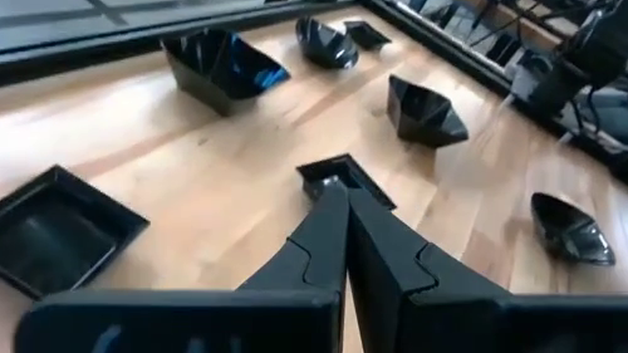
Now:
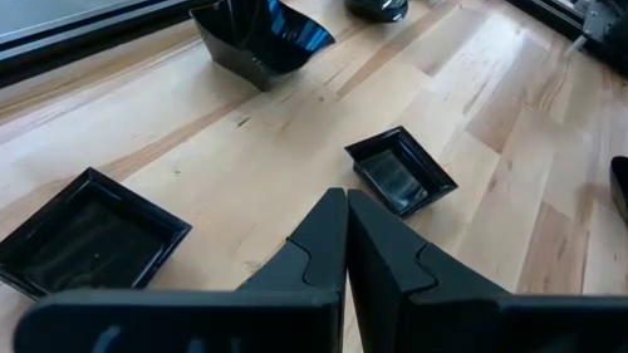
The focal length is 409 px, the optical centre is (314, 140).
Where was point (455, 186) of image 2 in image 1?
[396, 208]
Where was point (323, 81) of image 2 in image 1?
[280, 113]
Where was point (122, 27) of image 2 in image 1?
[94, 50]
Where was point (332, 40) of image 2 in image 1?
[289, 77]
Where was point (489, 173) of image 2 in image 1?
[426, 202]
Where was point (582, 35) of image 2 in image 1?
[510, 94]
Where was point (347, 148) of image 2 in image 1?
[298, 169]
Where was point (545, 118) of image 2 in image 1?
[478, 160]
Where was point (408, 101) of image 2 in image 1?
[356, 136]
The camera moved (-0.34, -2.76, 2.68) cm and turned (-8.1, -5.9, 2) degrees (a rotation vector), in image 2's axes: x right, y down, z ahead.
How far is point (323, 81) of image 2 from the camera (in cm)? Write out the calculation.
Same point in image 1: (280, 113)
Lens distortion: small
Corrected for the turn = (280, 113) rotated by (8.1, 5.9, -2) degrees = (320, 55)
Shift in y = 55 − 81 = -26 px
Pixels from centre = 55 − 140 = -85 px
Depth = (focal length × move down − pixels from centre × move ahead) ÷ shift = (409 × (-2.76) − (-85) × 2.68) ÷ (-26) = (-1128.84 − (-227.8)) ÷ (-26) = -901.04 ÷ (-26) = 34.7 cm
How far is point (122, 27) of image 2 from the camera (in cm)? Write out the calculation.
Same point in image 1: (94, 50)
Lens distortion: small
Corrected for the turn = (94, 50) rotated by (8.1, 5.9, -2) degrees = (134, 0)
Shift in y = 0 − 27 = -27 px
Pixels from centre = 0 − 140 = -140 px
Depth = (focal length × move down − pixels from centre × move ahead) ÷ shift = (409 × (-2.76) − (-140) × 2.68) ÷ (-27) = (-1128.84 − (-375.2)) ÷ (-27) = -753.64 ÷ (-27) = 27.9 cm
